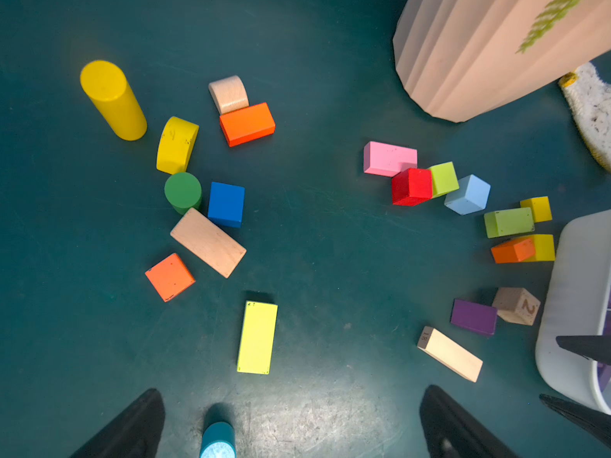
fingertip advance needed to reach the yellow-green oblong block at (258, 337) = 11.6 centimeters
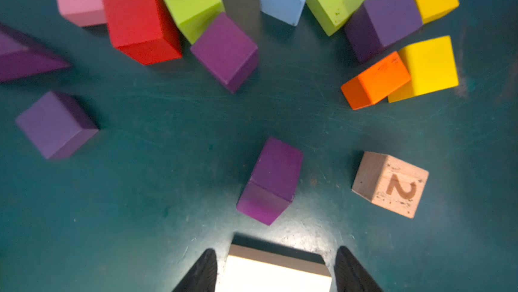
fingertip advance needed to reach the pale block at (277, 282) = 2.4 centimeters
